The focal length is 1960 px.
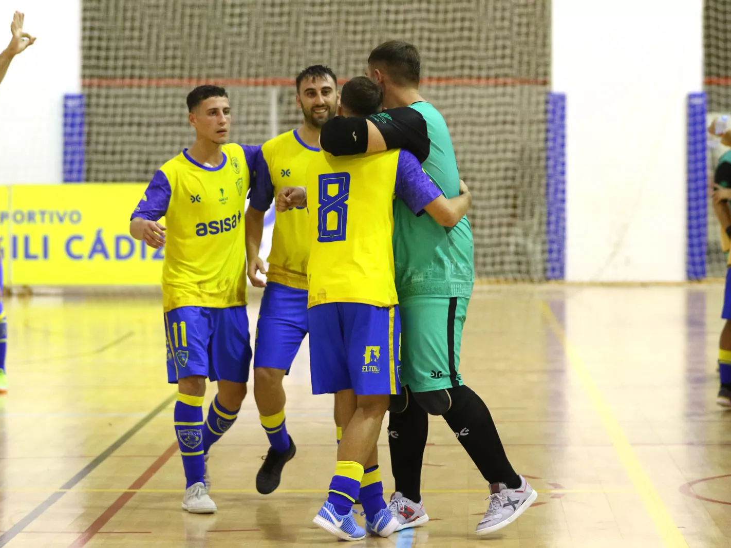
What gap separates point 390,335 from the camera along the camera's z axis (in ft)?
23.7

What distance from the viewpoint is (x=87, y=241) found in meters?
27.8

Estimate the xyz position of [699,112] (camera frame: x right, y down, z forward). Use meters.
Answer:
(5.49, -2.66, 32.13)

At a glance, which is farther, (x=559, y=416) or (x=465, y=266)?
(x=559, y=416)

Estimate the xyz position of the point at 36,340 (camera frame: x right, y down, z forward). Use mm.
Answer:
(-3270, 663, 19416)

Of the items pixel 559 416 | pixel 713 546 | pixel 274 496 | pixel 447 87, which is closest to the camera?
pixel 713 546

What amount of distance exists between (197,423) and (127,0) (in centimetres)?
2697

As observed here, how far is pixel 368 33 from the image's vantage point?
35188 millimetres

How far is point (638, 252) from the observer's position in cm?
3276

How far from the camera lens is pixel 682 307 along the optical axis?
82.2 feet

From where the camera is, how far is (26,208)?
1097 inches

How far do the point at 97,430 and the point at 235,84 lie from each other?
22.9m

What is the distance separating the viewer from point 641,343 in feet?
60.9

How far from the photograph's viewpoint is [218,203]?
867cm

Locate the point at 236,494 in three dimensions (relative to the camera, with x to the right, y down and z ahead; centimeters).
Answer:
(-59, 100, 889)

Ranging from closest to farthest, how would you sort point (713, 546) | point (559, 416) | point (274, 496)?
point (713, 546)
point (274, 496)
point (559, 416)

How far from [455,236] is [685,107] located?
2545 cm

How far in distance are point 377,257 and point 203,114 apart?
178 centimetres

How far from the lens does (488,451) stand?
7.60 metres

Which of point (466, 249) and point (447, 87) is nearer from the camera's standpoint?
point (466, 249)

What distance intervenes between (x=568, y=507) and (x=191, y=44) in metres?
27.9

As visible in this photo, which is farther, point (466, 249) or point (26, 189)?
point (26, 189)

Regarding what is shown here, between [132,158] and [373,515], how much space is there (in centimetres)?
2782
